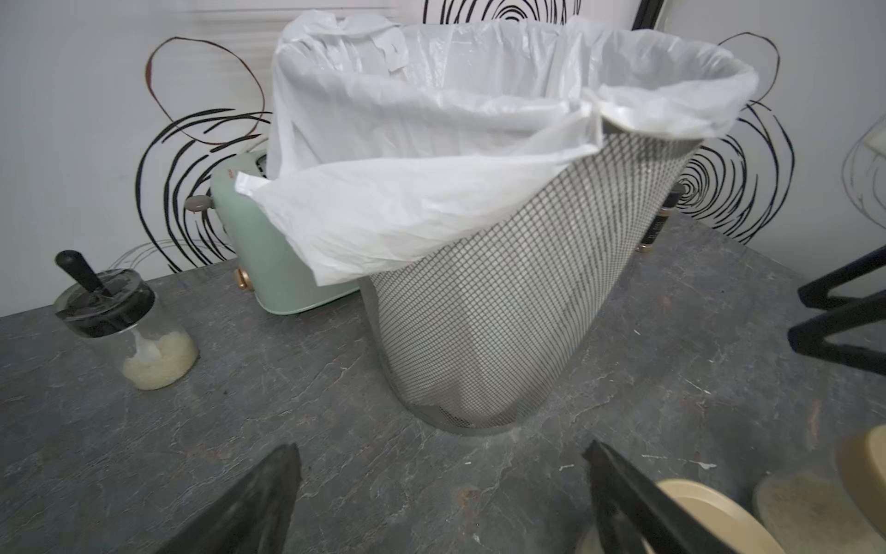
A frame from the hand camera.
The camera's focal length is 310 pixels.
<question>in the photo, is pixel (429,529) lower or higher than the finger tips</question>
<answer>lower</answer>
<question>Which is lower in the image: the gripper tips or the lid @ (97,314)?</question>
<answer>the gripper tips</answer>
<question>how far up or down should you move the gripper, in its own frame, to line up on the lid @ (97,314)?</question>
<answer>5.5 centimeters down</answer>
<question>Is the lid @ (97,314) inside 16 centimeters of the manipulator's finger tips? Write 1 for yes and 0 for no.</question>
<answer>0</answer>
